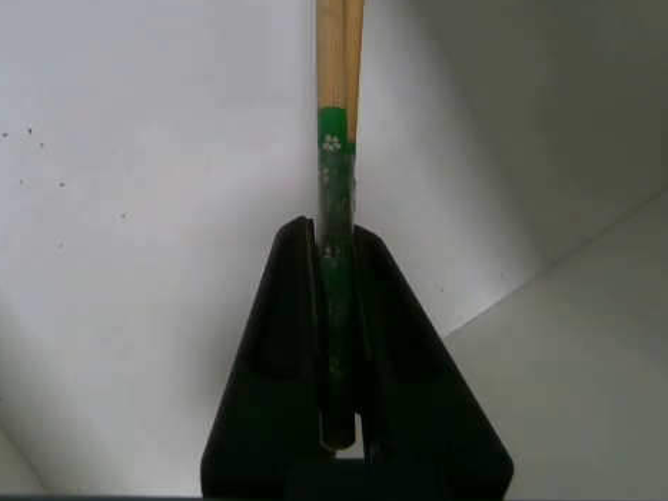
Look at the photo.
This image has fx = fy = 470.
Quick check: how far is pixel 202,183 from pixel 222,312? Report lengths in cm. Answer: My estimate is 6 centimeters.
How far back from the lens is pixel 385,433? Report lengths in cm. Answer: The depth is 8 centimeters.
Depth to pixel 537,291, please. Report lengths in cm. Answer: 25 centimeters or so.
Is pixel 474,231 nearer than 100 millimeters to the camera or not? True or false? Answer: false
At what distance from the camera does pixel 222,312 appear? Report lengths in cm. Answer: Its depth is about 22 centimeters.
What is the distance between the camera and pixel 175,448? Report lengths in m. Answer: That's 0.21 meters.
